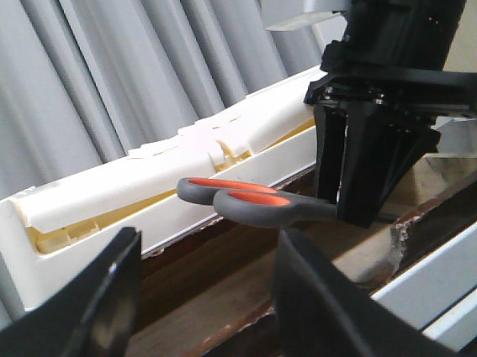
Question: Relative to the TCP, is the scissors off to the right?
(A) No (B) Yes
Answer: B

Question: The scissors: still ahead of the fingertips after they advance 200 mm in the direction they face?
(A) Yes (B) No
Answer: B

